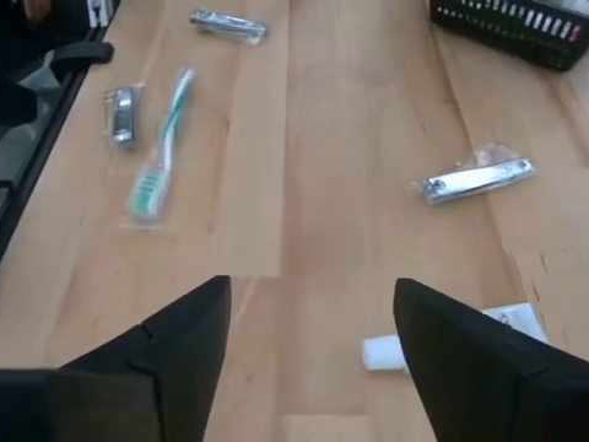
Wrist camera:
Query: Camera distance of the surface at (140, 307)? Tell me briefly.
Result: Roughly 24.1 cm.
Query: Camera distance of the surface at (331, 257)? Tell me briefly.
Result: Roughly 25.2 cm.
Query: Camera distance of the surface at (344, 166)? Tell me briefly.
Result: Roughly 29.2 cm.
Query: Camera distance of the surface at (488, 379)? Tell me briefly.
Result: Roughly 6.5 cm.
Query: Camera distance of the surface at (57, 177)? Tell me briefly.
Result: Roughly 30.5 cm.
Query: Camera distance of the surface at (281, 32)? Tell me briefly.
Result: Roughly 39.1 cm.
Query: Is the surface at (422, 253) in excess of 50 cm from the lens? (yes/no)
Result: No
Query: How far are the surface at (140, 307) and the surface at (422, 253) from each other? Tell me briefly.
Result: It's about 17.8 cm.
